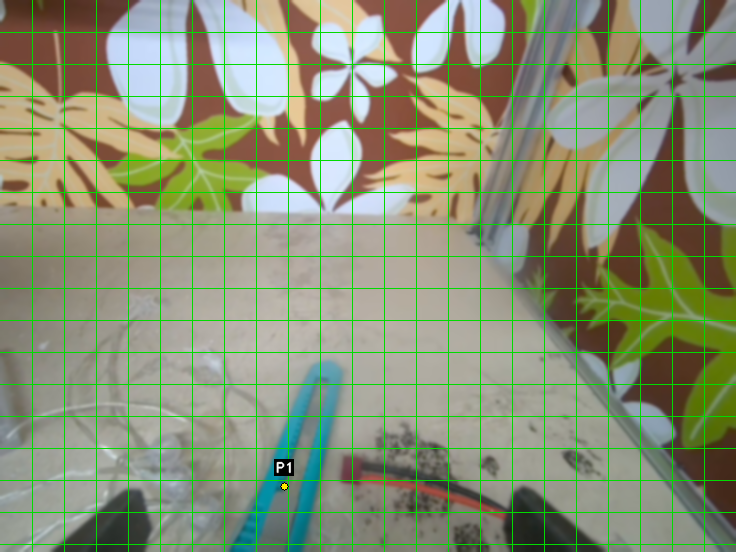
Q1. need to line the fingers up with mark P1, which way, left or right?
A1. left

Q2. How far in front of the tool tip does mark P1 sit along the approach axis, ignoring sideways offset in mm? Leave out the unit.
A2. 76

